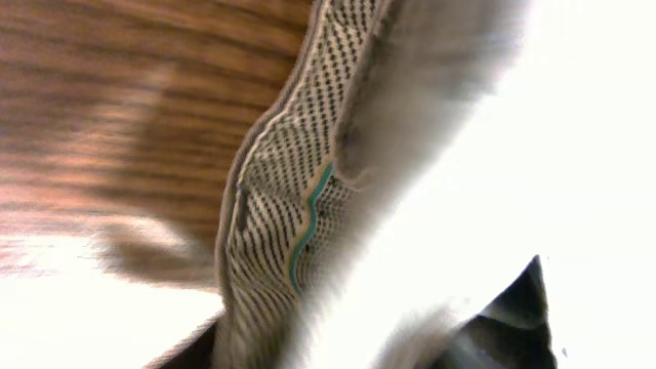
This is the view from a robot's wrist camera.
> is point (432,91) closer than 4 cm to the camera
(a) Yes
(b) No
b
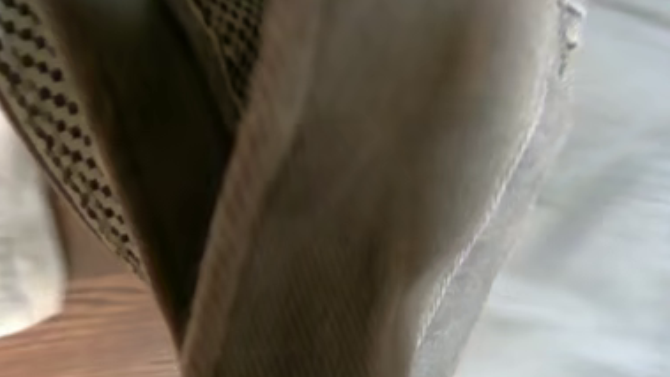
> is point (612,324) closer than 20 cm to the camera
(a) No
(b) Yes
a
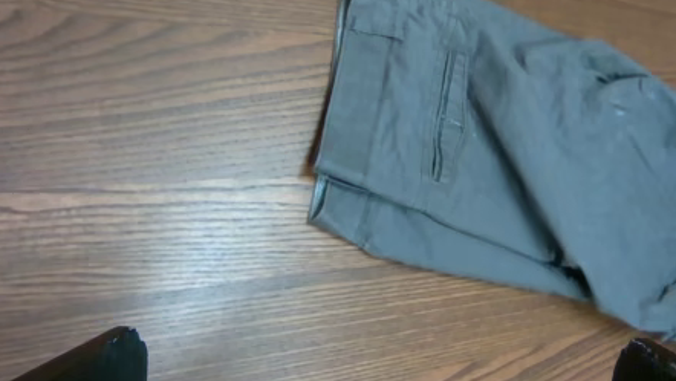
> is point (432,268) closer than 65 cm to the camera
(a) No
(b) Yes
b
